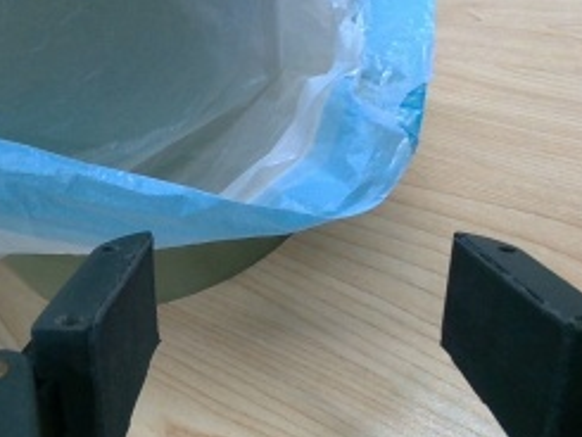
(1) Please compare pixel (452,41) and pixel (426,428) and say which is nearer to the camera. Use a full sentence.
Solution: Measured from the camera, the closer of pixel (452,41) and pixel (426,428) is pixel (426,428).
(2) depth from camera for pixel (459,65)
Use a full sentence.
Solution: Pixel (459,65) appears at a camera distance of 11.0 inches.
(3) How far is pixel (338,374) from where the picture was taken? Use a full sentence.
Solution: From the lens, pixel (338,374) is about 6.2 inches away.
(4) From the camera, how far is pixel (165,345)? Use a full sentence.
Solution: From the viewpoint of this photo, pixel (165,345) is 7.0 inches away.
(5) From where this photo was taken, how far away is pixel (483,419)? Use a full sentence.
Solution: The camera depth at pixel (483,419) is 5.5 inches.
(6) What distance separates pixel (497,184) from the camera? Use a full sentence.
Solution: The picture puts pixel (497,184) at a depth of 8.1 inches.
